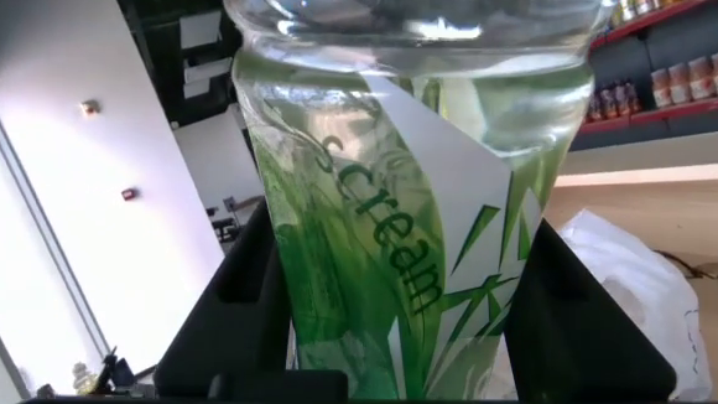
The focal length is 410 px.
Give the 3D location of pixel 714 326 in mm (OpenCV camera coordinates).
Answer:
(385, 134, 432)

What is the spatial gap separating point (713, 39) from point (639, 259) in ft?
6.164

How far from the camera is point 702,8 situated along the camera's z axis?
1.659 meters

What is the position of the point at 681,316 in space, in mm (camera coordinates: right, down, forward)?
(294, 104, 364)

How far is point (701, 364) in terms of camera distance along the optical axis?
350mm

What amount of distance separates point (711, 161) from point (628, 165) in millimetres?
106

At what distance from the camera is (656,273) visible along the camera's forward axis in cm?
41.4

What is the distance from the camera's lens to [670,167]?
0.481m

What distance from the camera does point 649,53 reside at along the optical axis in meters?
1.866

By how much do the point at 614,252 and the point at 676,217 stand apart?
19.9 centimetres

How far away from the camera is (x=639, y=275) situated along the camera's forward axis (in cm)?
43.9

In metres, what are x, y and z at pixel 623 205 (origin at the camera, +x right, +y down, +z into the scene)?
(0.418, 0.005, 0.631)

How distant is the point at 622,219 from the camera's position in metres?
0.646

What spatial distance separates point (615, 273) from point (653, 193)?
0.192 m

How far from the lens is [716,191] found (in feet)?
1.665

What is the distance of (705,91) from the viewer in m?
1.613
